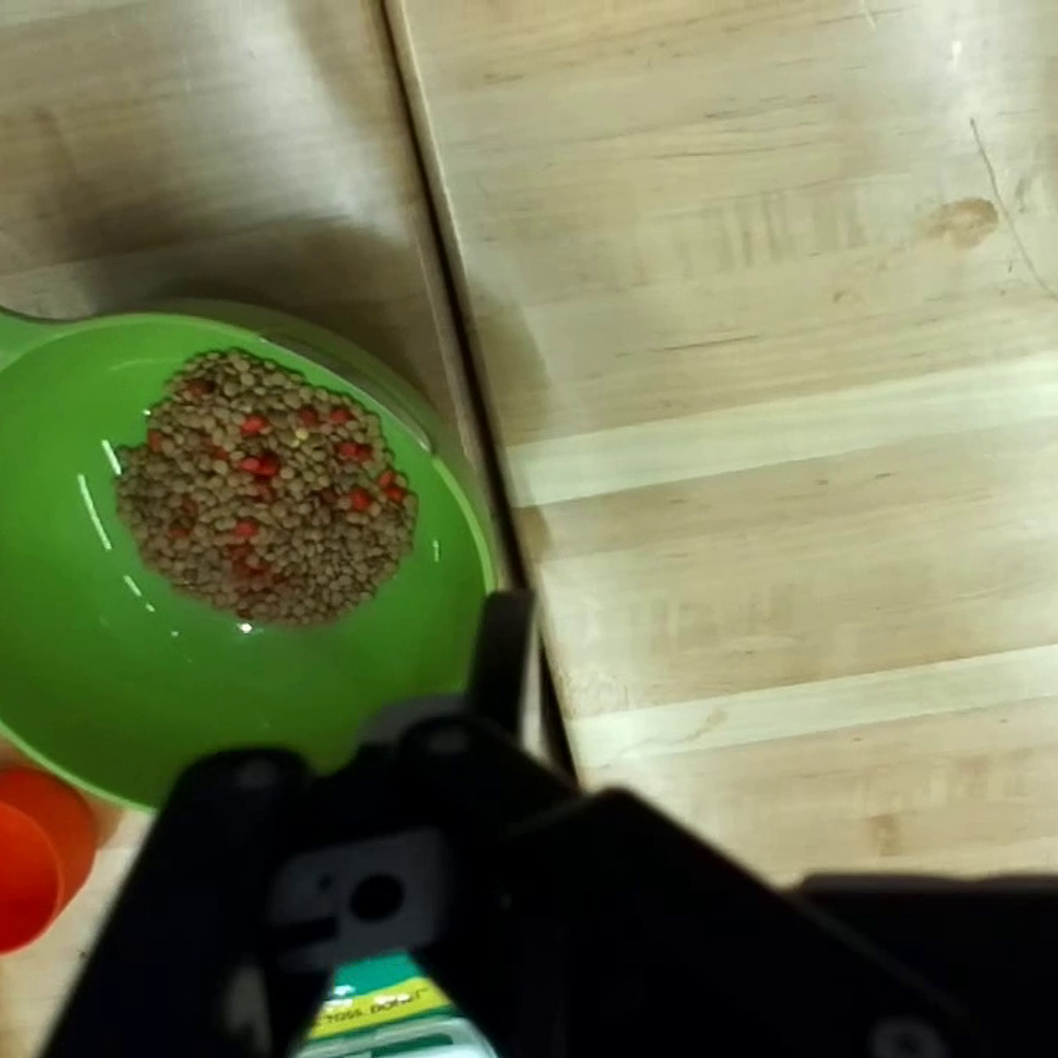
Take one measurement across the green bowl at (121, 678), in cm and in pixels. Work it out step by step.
Actual span ≈ 17.1 cm
Edge pixels: (121, 800), (168, 312)
Span in the image = √((168 - 121)² + (800 - 312)²) = 490 px
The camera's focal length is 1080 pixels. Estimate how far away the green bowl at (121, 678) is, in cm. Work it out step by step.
Distance from the camera = focal length · actual span / span in the image = 1080 · 17.1 / 490 = 37.7 cm
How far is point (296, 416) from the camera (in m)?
0.40
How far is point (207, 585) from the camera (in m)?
0.43
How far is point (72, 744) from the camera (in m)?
0.38
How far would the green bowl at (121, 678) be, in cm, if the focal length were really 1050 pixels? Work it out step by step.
Distance from the camera = focal length · actual span / span in the image = 1050 · 17.1 / 490 = 36.6 cm
